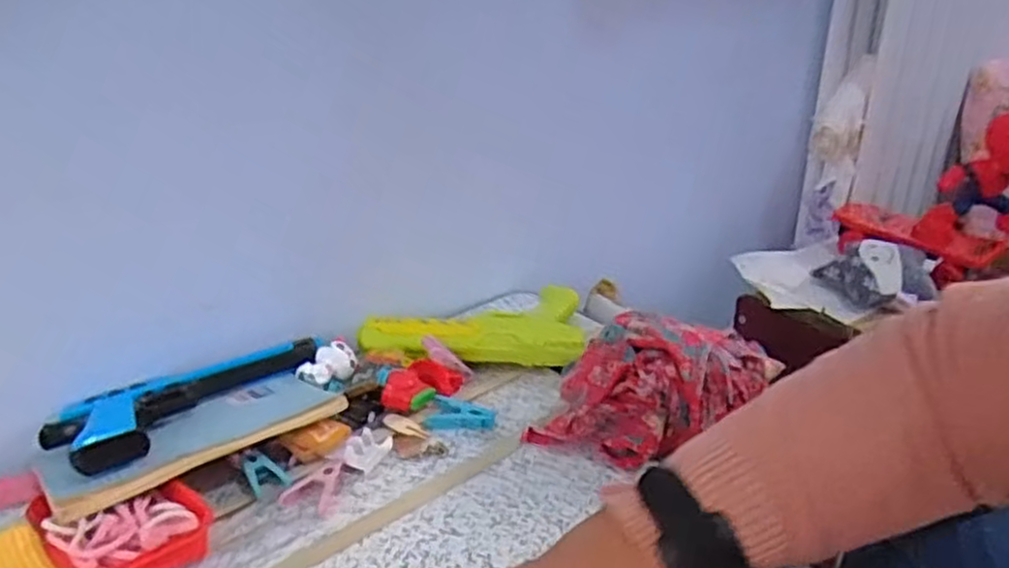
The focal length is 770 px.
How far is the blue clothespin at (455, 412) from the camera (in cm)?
62.7
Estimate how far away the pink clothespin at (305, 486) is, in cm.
54.4
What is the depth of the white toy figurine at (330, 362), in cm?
65.6
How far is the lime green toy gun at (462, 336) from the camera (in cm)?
72.8
